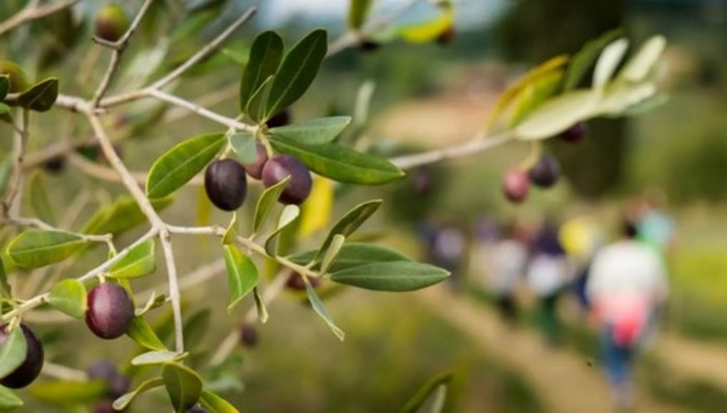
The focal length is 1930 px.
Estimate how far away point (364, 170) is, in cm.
71.3
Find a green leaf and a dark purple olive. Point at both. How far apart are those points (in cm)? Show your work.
Green leaf: pixel (340, 161), depth ≈ 70.7 cm
Dark purple olive: pixel (109, 311), depth ≈ 61.0 cm
Gap across the image ≈ 8.7 cm
Depth gap = 70.7 − 61.0 = 9.7 cm
Total distance = √(gap across the image² + depth gap²) = √(8.7² + 9.7²) = 13.0 cm
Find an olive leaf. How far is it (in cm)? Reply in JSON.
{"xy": [181, 164], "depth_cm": 68.0}
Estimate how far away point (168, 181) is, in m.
0.677
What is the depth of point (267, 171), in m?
0.656
